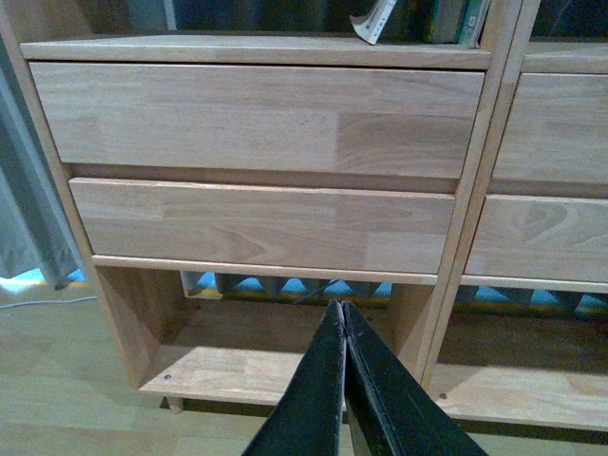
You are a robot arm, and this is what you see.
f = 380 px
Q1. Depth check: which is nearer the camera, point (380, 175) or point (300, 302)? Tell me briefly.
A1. Looks like point (380, 175).

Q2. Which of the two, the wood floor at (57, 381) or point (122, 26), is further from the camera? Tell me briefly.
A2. Farther: the wood floor at (57, 381)

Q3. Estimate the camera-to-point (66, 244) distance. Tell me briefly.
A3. The depth is 1190 millimeters.

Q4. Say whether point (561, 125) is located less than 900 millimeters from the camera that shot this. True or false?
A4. True

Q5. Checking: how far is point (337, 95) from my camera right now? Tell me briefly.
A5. Somewhere near 438 millimeters.

